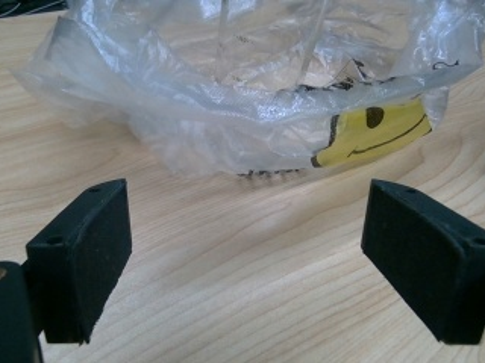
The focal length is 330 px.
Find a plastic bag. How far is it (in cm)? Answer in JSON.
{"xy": [275, 56], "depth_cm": 33.1}
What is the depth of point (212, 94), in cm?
14.7
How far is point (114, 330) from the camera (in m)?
0.165
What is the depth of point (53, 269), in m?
0.065
